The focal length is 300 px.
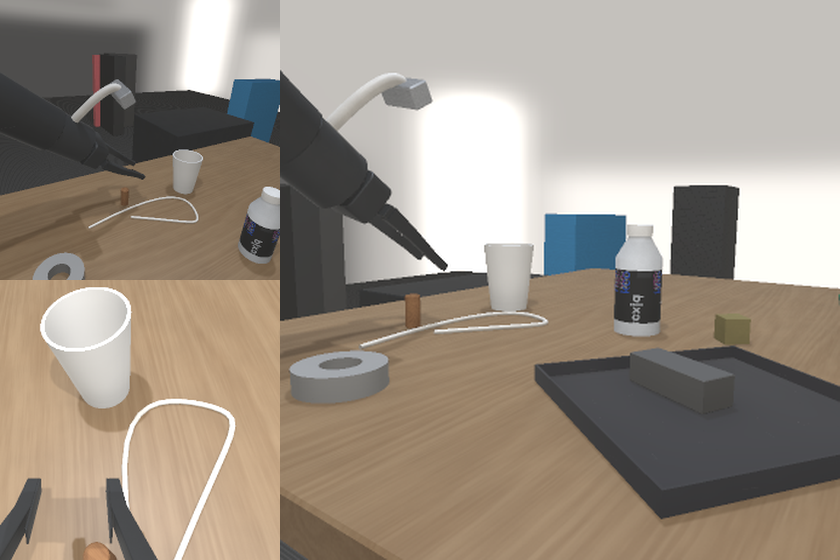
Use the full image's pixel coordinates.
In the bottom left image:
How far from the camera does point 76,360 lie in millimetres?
225

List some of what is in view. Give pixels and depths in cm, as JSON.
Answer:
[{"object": "cylinder", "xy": [100, 559], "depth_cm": 19.3}, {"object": "cup", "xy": [90, 327], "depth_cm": 27.9}]

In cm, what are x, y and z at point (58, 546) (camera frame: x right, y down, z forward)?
(-6.6, 10.1, 23.5)

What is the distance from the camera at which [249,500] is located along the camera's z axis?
0.25 meters

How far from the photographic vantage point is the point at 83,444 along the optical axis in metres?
0.28

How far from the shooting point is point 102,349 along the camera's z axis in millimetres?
219

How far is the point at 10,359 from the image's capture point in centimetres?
34.7

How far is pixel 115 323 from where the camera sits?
0.27 meters

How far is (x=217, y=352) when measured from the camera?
0.33 metres

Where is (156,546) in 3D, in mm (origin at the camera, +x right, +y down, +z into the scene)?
(10, 95, 233)

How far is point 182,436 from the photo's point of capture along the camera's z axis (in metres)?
0.28
